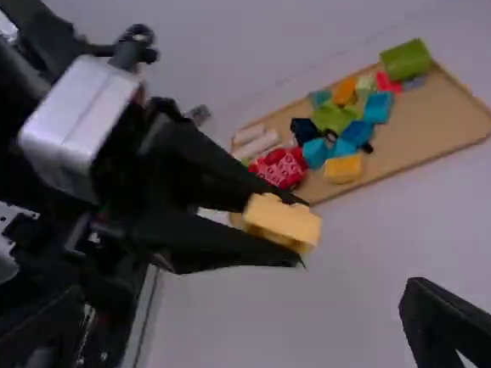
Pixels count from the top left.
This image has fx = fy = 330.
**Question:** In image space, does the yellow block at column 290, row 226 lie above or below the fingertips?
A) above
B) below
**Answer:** A)

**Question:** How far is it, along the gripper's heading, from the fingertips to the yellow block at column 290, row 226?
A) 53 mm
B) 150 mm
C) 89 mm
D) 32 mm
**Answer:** A)

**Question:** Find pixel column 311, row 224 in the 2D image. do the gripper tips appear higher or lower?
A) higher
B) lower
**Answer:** B)

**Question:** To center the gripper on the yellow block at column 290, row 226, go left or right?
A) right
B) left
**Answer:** A)

